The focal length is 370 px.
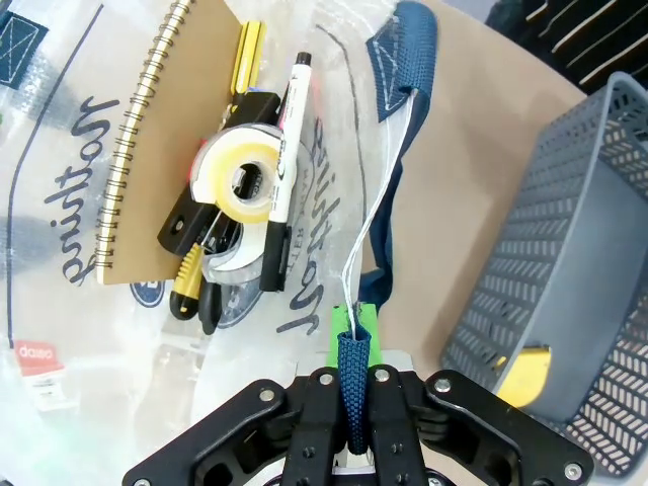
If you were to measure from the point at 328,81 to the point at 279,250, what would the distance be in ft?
0.322

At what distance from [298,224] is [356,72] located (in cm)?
9.4

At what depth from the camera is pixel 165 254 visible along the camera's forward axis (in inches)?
9.47

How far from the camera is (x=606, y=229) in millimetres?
337

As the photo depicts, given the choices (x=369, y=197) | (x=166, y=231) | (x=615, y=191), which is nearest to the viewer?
(x=369, y=197)

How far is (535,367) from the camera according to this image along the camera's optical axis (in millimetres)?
322

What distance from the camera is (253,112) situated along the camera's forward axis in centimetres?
22.2

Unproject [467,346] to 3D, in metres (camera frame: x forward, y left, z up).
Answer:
(0.286, -0.121, -0.082)

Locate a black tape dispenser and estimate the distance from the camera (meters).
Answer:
(218, 218), 0.222 meters

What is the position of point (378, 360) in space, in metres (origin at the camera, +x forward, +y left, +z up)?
(0.121, -0.018, -0.038)

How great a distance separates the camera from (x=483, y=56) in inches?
13.25

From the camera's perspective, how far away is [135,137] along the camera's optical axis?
0.192 m

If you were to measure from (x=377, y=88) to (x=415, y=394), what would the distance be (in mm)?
119

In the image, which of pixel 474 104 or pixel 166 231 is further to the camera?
pixel 474 104

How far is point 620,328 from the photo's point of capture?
347mm

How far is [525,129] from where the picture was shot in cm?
34.0

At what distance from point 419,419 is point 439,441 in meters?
0.011

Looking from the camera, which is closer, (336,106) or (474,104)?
(336,106)
